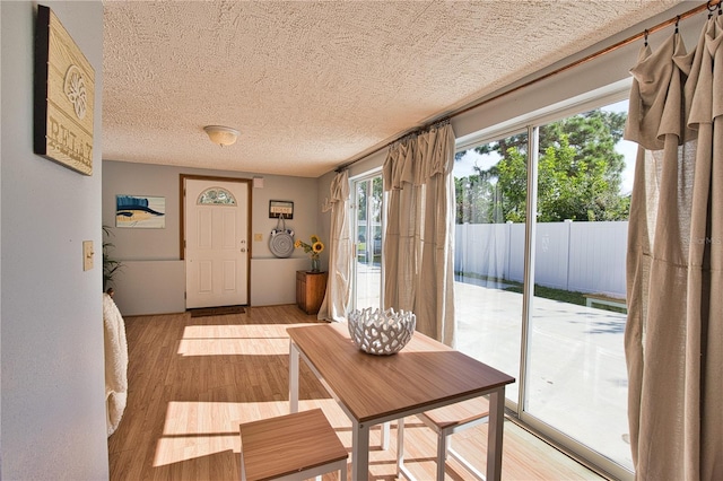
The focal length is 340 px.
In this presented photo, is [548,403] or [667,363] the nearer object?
[667,363]

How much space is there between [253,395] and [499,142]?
2.68m

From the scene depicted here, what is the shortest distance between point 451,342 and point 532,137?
151 centimetres

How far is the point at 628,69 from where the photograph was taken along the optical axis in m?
1.55

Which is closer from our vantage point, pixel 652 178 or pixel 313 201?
pixel 652 178

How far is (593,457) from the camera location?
5.91 ft

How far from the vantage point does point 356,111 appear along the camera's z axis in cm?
260

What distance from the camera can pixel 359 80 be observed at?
2064 mm

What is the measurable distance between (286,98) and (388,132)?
1.10 meters

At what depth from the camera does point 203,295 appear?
5.30 meters

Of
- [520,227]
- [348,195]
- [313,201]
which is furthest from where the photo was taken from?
[313,201]

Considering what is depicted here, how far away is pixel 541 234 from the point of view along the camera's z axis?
2.09 metres

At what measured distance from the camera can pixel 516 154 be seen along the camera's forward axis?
89.5 inches

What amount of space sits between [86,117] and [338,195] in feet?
11.9

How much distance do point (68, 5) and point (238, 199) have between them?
4.52 meters

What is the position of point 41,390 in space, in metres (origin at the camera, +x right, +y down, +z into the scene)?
(-0.85, 0.40, 0.89)

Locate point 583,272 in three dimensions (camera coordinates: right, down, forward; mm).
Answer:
(1246, 181, 1884)

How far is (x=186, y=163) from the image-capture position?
4797 mm

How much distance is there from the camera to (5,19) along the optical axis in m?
0.73

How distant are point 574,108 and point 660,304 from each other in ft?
3.77

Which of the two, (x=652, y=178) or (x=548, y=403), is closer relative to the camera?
(x=652, y=178)

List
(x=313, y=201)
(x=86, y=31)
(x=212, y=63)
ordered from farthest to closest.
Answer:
(x=313, y=201), (x=212, y=63), (x=86, y=31)

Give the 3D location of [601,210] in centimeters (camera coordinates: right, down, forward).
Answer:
(128, -16, 179)
